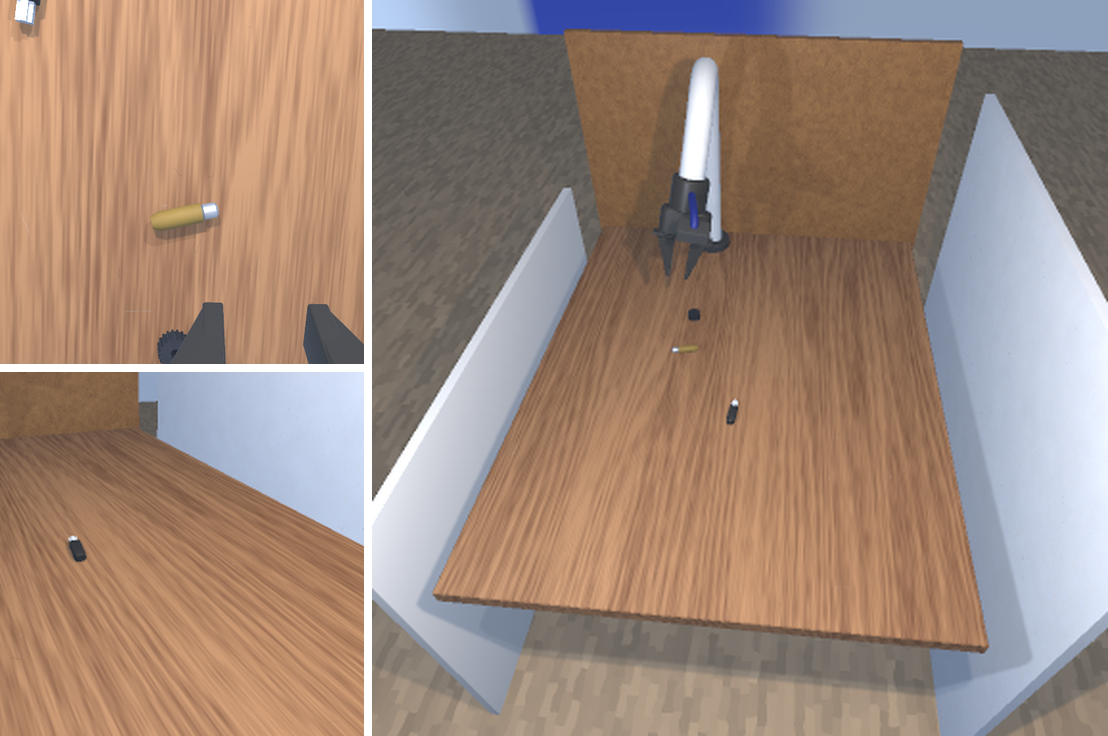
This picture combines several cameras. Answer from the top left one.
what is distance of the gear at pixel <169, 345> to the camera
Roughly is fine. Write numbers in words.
Thirty-four centimetres
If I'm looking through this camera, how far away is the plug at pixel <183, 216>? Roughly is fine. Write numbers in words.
Thirty-three centimetres
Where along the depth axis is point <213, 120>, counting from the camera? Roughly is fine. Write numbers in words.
Thirty-four centimetres
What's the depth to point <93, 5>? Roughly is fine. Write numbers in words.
Thirty-two centimetres
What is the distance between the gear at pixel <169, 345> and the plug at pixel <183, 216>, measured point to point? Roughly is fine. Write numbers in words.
Eleven centimetres
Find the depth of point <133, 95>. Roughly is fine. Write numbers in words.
Thirty-three centimetres
